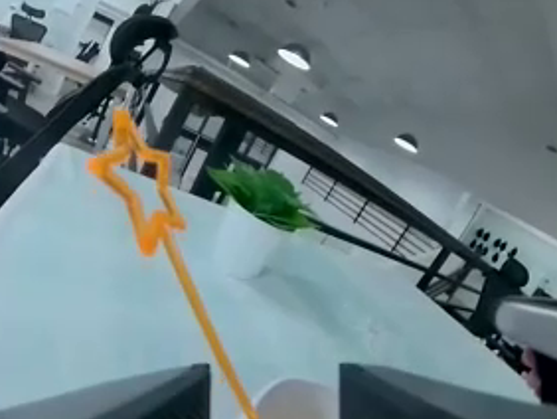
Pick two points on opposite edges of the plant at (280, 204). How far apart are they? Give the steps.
True span ≈ 13.3 cm
Edges: (232, 168), (309, 226)
Span in pixels = sqrt((309 - 232)^2 + (226 - 168)^2) = 96 px
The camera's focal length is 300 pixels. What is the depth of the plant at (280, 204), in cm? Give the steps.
Distance = focal length * true span / span in pixels = 300 * 13.3 / 96 = 41.6 cm
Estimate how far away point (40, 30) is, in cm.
263.0
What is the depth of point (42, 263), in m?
0.233
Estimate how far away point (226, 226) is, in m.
0.406
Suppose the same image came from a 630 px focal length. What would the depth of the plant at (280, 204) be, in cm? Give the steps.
Distance = focal length * true span / span in pixels = 630 * 13.3 / 96 = 87.3 cm
